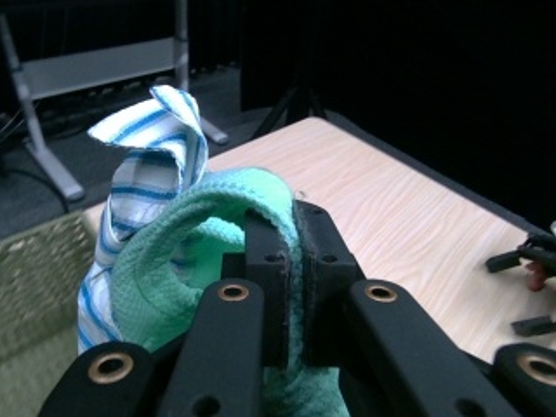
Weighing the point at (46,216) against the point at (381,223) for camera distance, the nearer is the point at (381,223).
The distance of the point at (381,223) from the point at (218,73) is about 2.19 meters.
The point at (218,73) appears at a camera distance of 2.49 meters.
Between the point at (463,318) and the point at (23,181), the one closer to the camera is the point at (463,318).
